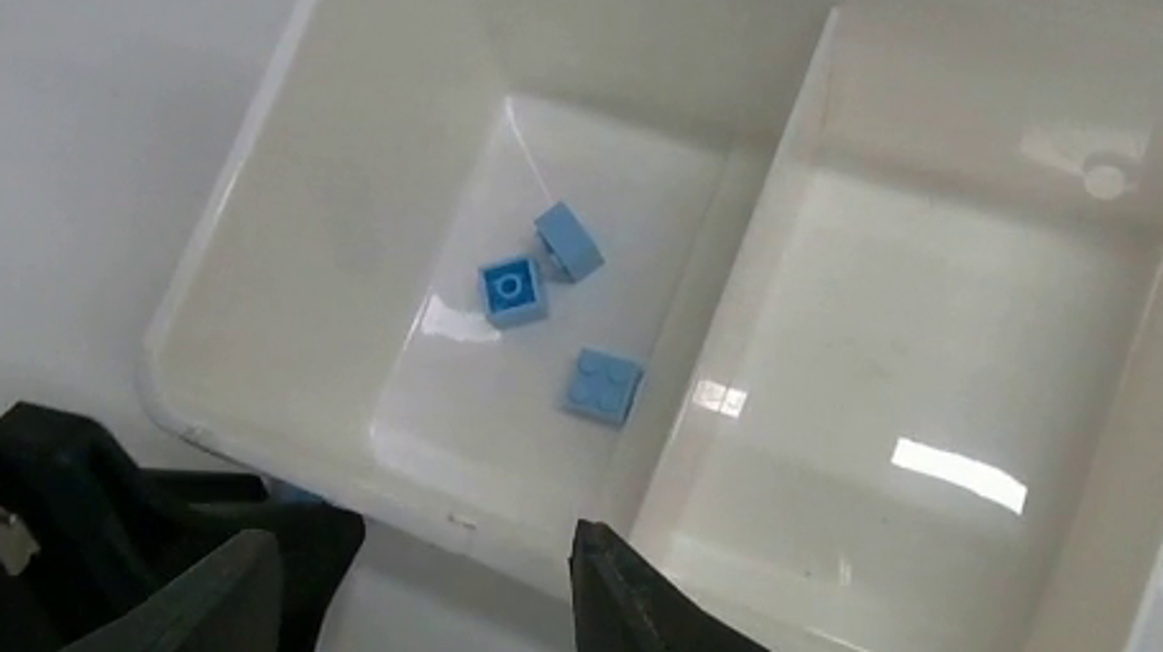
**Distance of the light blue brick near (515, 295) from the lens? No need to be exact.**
The light blue brick near (515, 295) has a depth from the camera of 27cm.

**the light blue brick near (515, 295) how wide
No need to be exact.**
Side to side, the width of the light blue brick near (515, 295) is about 2cm.

